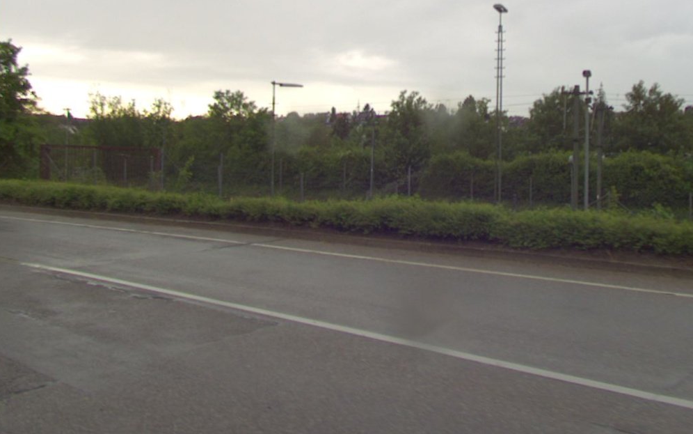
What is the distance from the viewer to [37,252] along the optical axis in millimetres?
11299

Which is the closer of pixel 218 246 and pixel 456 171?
pixel 218 246

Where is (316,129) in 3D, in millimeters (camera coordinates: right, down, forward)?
(-3162, -9501, 77844)

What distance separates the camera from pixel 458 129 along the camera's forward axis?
67.1 meters

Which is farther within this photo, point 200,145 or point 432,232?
point 200,145

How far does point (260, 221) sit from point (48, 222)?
5904 millimetres

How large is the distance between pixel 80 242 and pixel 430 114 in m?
62.0

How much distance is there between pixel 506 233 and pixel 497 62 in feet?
99.3

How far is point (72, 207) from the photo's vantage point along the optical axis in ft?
61.1

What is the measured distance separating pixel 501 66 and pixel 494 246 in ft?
98.9

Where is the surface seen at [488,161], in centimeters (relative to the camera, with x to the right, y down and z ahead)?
(1266, -478, 6090)

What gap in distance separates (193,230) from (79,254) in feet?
11.7

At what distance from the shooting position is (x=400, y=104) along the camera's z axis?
72947mm

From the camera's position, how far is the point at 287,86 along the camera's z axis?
29952 millimetres

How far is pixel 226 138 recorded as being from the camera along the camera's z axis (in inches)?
3071

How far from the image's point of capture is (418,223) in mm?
11413

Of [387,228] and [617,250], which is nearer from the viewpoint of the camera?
[617,250]

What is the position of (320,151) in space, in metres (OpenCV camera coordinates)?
(-2.50, -6.49, 70.45)

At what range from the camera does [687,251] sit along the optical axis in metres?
8.56

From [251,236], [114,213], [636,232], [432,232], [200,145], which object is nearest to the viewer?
[636,232]

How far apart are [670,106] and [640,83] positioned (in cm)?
317

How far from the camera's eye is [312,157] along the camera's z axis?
70.0 metres

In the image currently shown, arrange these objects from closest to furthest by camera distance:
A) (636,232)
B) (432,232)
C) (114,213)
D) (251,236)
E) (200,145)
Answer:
(636,232) < (432,232) < (251,236) < (114,213) < (200,145)
